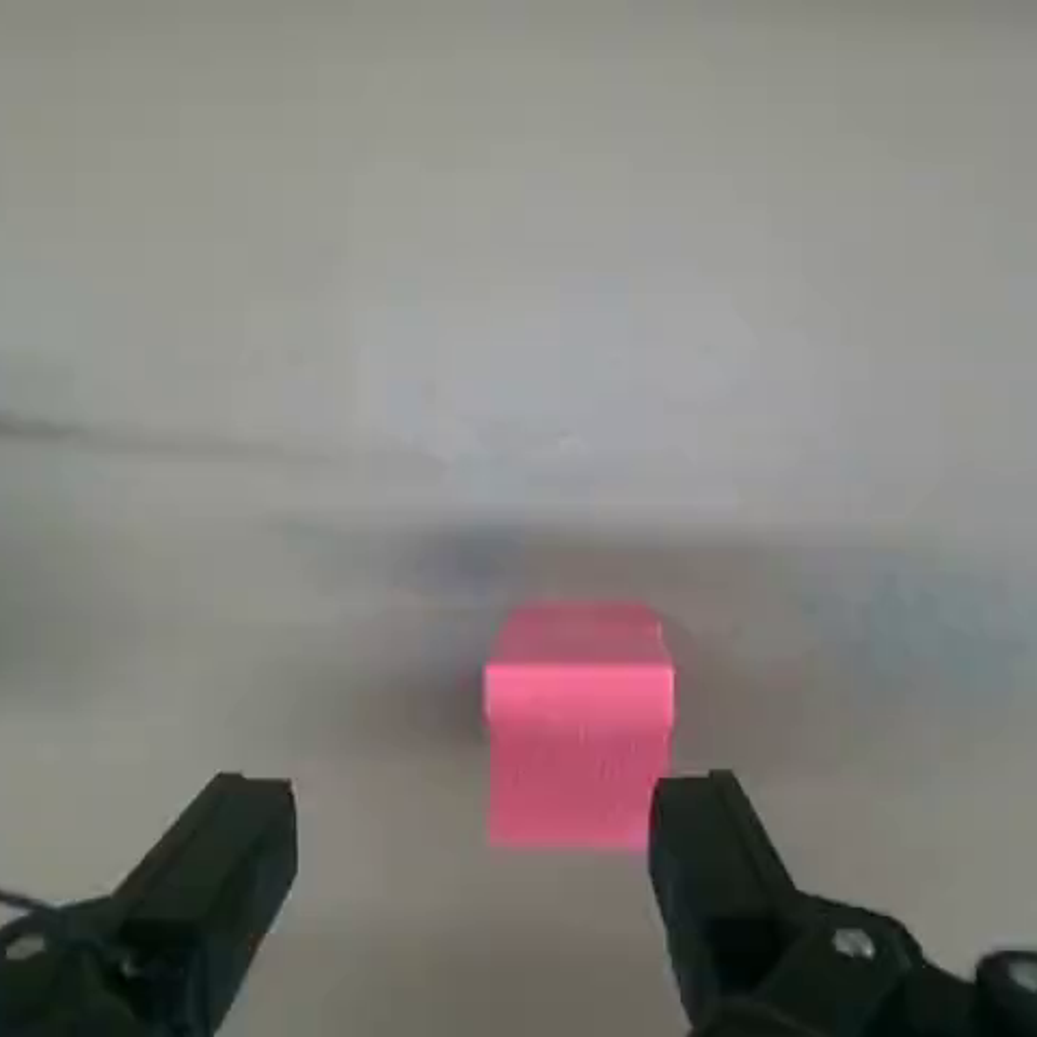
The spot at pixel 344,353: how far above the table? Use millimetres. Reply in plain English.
It's 0 millimetres up.
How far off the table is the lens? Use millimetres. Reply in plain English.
The camera is at 379 millimetres.
